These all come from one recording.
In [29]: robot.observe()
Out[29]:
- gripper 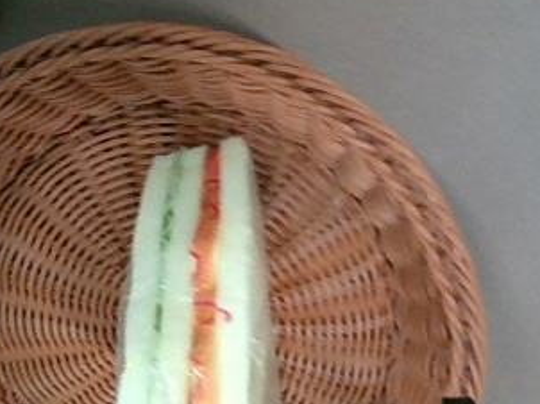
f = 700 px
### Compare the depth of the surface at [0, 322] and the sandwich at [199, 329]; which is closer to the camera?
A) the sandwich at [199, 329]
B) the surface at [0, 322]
A) the sandwich at [199, 329]

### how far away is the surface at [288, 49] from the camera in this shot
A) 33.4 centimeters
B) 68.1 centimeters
A) 33.4 centimeters

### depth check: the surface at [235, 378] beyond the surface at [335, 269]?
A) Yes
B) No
B) No

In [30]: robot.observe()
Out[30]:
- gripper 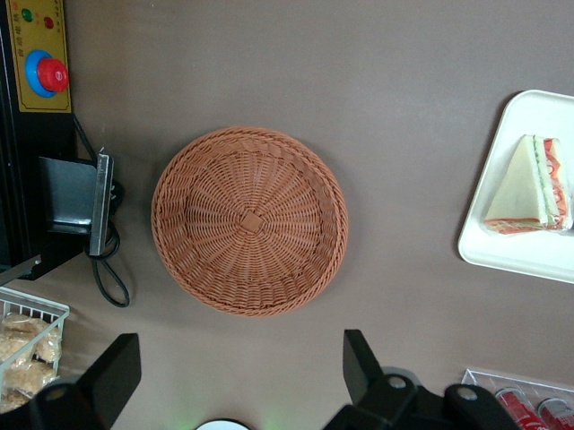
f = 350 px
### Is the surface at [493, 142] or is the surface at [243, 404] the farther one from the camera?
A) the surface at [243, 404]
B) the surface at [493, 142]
A) the surface at [243, 404]

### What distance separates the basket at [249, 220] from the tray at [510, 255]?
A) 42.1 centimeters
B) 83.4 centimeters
A) 42.1 centimeters

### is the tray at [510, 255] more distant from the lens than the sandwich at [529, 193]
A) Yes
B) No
A) Yes

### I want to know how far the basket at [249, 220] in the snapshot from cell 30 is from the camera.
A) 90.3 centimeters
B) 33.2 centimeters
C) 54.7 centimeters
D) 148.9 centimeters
C) 54.7 centimeters

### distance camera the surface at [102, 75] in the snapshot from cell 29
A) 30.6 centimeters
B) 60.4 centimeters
A) 30.6 centimeters

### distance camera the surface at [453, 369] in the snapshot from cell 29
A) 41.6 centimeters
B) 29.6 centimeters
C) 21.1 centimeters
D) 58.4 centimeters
B) 29.6 centimeters

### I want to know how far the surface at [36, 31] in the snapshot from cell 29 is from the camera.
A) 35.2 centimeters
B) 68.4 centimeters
A) 35.2 centimeters

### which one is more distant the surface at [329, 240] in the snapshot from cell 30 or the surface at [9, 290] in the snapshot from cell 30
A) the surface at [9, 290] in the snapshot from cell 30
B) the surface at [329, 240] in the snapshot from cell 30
A) the surface at [9, 290] in the snapshot from cell 30

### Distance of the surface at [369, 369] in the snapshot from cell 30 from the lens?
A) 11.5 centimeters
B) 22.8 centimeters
A) 11.5 centimeters

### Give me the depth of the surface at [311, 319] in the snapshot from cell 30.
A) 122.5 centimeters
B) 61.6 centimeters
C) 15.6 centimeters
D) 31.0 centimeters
B) 61.6 centimeters

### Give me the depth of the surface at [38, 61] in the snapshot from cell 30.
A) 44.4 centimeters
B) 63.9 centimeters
A) 44.4 centimeters

